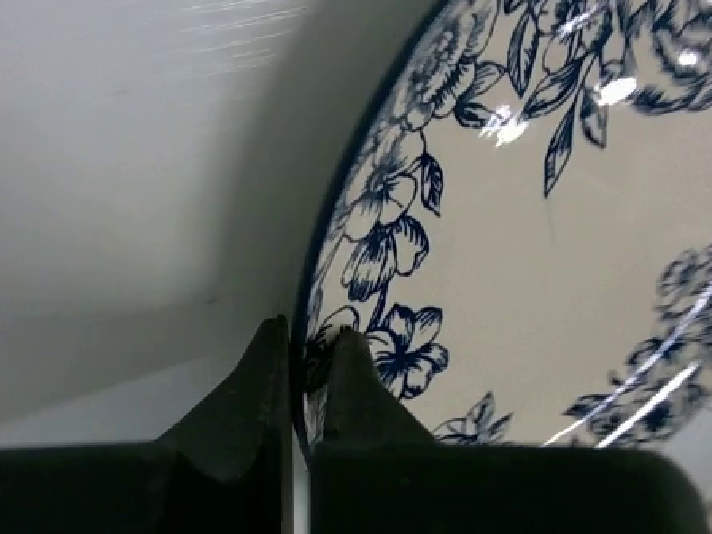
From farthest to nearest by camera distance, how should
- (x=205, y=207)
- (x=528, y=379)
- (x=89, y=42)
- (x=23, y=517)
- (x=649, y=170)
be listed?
(x=528, y=379)
(x=649, y=170)
(x=205, y=207)
(x=89, y=42)
(x=23, y=517)

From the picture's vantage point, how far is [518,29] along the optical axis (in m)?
0.13

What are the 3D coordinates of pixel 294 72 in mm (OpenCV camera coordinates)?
(-12, -38, 121)

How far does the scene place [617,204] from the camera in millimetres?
173

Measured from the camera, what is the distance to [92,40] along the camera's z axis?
0.10 meters

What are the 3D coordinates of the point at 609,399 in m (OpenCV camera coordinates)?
(0.088, 0.046, 0.216)

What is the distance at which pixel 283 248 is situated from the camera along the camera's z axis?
5.51 inches

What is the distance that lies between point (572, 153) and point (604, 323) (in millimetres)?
67

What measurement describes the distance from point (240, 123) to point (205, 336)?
0.05m

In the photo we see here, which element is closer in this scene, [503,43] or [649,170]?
[503,43]

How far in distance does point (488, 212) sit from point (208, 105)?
0.07m

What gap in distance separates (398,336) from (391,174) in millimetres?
44

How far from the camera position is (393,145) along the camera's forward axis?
0.13 meters

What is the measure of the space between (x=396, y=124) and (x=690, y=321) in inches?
5.80

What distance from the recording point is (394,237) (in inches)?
5.54

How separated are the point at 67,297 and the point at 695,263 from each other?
186 mm

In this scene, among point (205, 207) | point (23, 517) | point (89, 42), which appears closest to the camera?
point (23, 517)

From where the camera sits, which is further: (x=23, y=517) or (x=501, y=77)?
(x=501, y=77)

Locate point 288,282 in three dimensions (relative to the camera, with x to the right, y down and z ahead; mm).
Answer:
(-16, 4, 145)

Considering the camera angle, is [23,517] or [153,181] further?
[153,181]

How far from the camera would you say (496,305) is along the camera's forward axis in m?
0.17

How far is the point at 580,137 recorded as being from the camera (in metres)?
0.15

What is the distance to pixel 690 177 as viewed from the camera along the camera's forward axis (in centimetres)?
18.0
